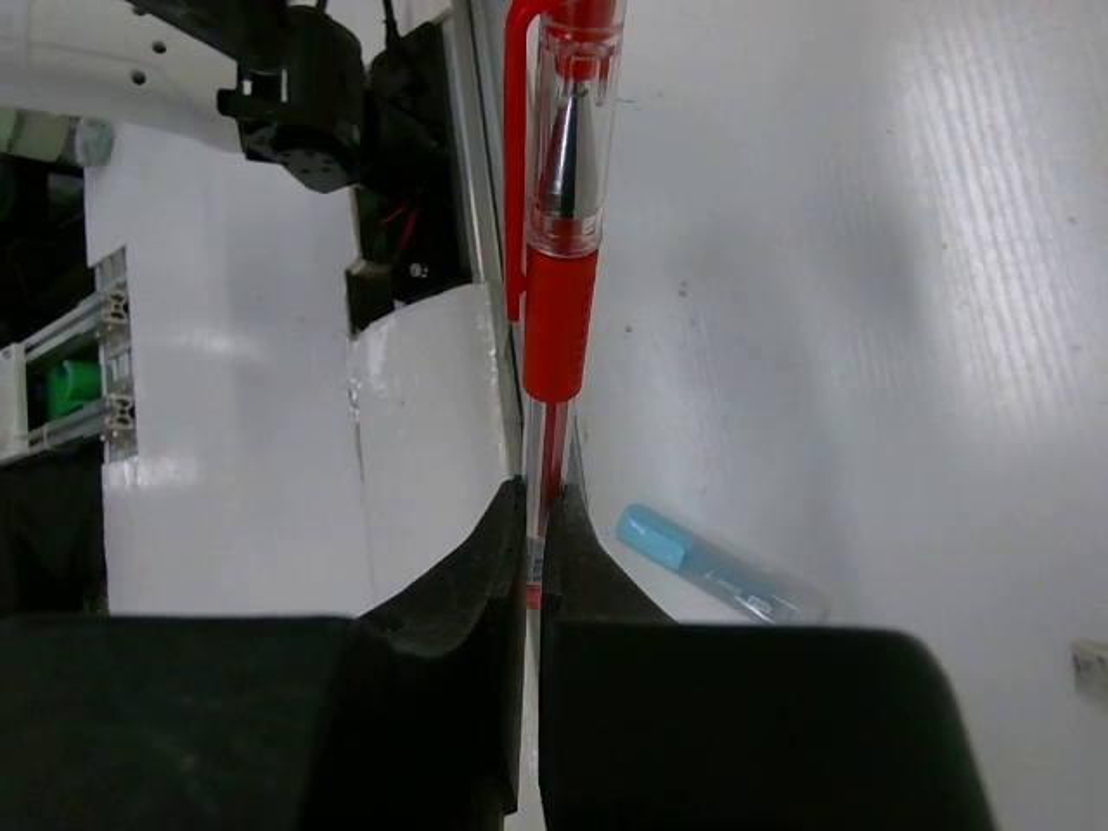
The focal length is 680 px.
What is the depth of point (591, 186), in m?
0.084
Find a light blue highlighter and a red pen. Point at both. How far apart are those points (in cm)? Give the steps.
Light blue highlighter: pixel (771, 596), depth ≈ 34.7 cm
Red pen: pixel (556, 203), depth ≈ 8.4 cm
Gap across the image ≈ 16.0 cm
Depth gap = 34.7 - 8.4 = 26.3 cm
Distance = √(gap across the image² + depth gap²) = √(16.0² + 26.3²) = 30.8 cm
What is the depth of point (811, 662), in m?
0.032
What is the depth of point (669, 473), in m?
0.387
